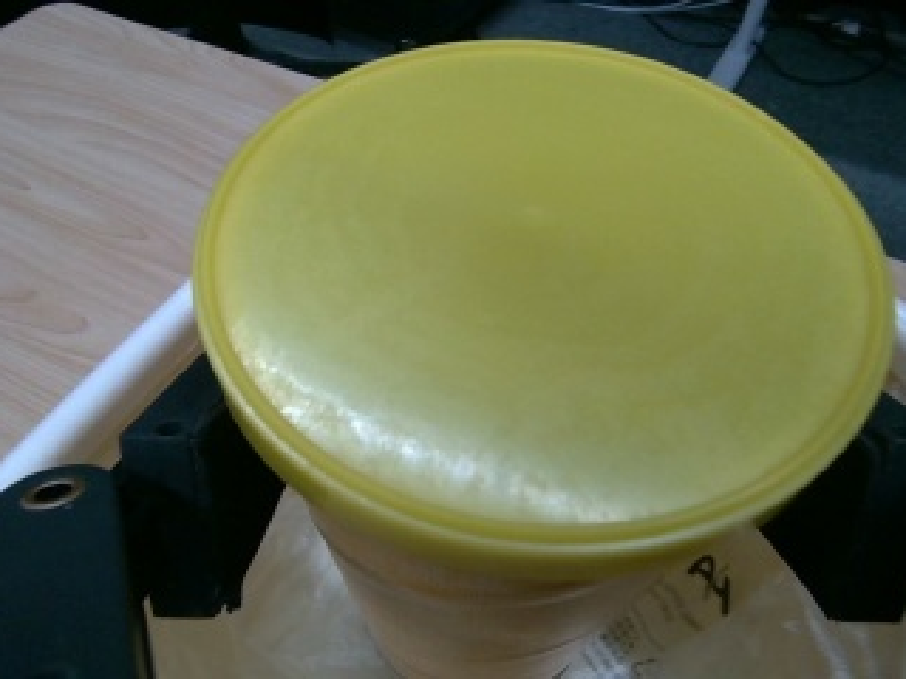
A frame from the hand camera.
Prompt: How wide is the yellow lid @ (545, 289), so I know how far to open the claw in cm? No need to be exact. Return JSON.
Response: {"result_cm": 8}

